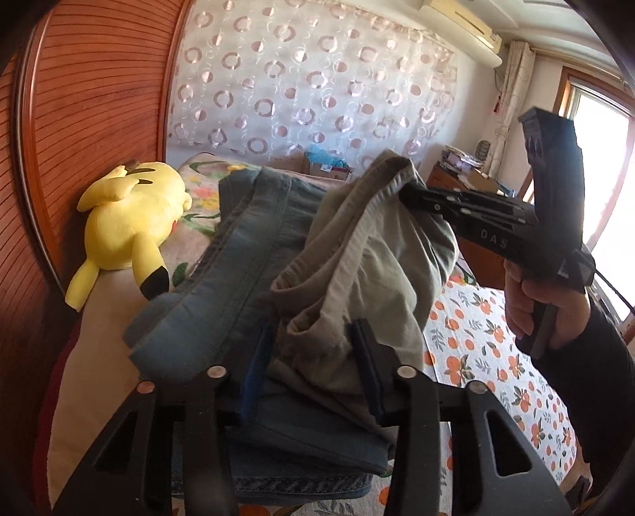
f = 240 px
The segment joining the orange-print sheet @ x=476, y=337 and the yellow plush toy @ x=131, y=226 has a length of 66.6 cm.
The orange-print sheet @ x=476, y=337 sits 31.2 cm from the camera.
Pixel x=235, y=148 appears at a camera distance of 172.0 cm.
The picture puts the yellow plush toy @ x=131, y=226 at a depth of 40.1 cm.
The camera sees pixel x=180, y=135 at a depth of 155.4 cm.
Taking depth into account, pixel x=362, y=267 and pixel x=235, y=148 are 195.1 cm apart.
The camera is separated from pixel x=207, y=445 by 4.5 cm.
